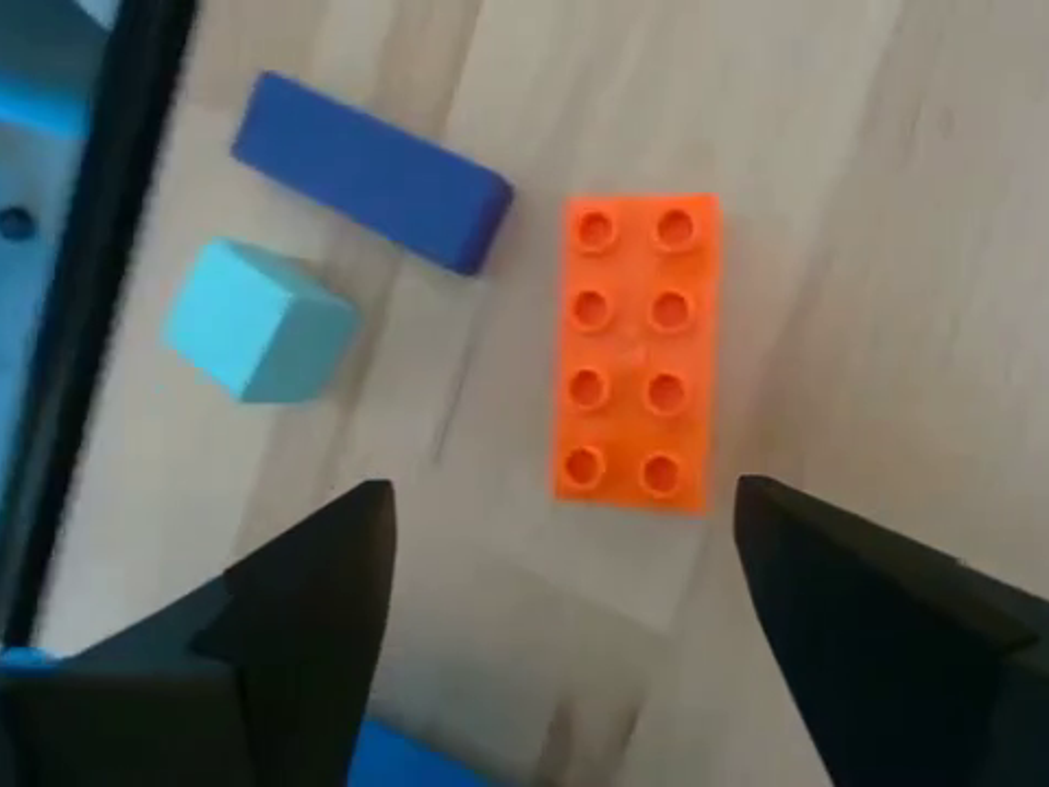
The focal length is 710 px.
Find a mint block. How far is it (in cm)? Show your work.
Position in the image: (261, 322)
Edge pixels: (185, 287), (337, 369)
Apparent size = sqrt((337 - 185)**2 + (369 - 287)**2) = 173 px
Physical size ~ 4.2 cm
Depth = focal length * physical size / apparent size = 710 * 4.2 / 173 = 17.2 cm
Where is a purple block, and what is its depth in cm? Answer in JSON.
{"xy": [374, 169], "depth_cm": 17.0}
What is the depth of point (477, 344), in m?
0.175
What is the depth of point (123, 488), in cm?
21.5
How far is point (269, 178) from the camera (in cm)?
18.1
